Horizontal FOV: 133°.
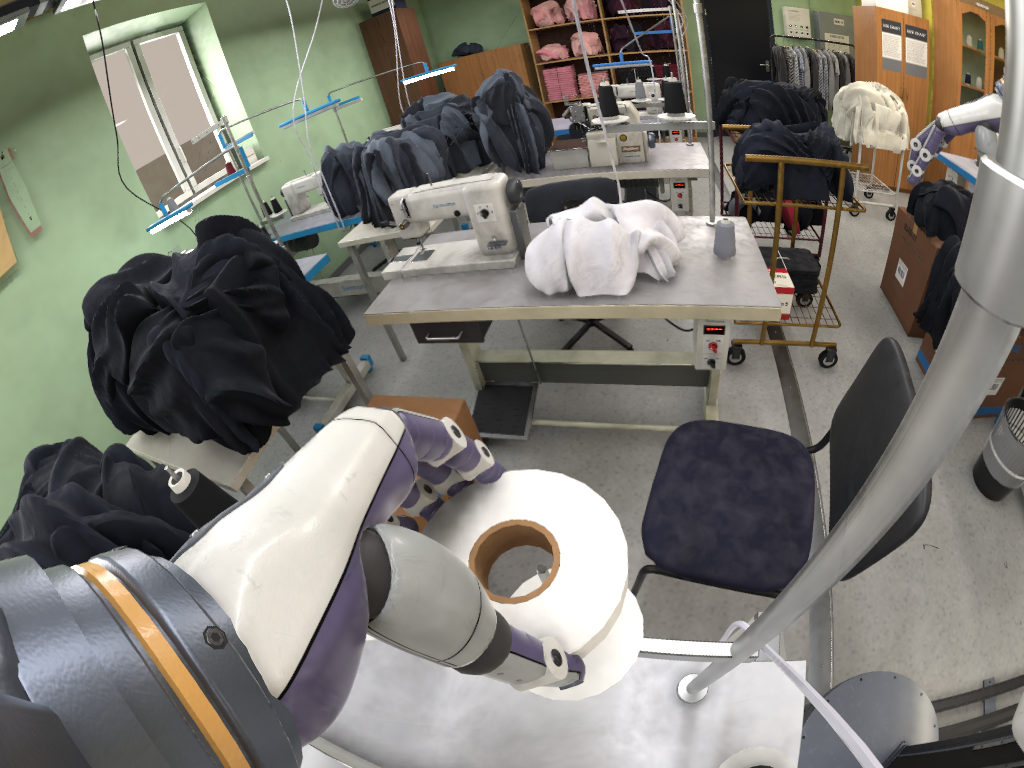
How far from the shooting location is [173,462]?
101.4 cm

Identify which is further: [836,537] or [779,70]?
[779,70]

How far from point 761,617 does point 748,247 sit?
1.21 metres

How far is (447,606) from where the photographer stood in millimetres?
93

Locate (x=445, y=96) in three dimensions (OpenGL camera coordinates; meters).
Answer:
(-0.384, 1.659, -2.144)

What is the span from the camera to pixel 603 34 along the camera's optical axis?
414.5 centimetres

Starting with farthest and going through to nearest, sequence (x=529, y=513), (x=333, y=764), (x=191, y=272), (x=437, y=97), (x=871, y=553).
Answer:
(x=437, y=97)
(x=191, y=272)
(x=871, y=553)
(x=333, y=764)
(x=529, y=513)

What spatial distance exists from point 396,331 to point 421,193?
1572 millimetres

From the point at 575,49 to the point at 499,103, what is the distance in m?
3.52

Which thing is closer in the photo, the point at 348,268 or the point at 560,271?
the point at 560,271

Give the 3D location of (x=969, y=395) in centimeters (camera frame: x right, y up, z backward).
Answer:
(11.1, -0.3, -6.5)

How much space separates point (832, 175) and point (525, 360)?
4.773 ft

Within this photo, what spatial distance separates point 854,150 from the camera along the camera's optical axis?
3147 millimetres

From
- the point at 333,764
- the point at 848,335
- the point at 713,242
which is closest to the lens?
the point at 333,764

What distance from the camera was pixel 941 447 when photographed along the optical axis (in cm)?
7.8

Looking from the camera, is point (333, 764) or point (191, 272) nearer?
point (333, 764)

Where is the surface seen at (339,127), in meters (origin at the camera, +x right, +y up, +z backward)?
(-1.621, 2.410, -3.427)

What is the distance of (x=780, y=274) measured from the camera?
1.64 meters

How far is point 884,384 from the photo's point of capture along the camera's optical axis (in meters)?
0.65

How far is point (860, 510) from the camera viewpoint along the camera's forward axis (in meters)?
0.11

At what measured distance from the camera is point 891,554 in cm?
105.6

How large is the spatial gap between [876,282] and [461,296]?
261.7 centimetres

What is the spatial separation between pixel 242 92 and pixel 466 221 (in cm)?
222.0
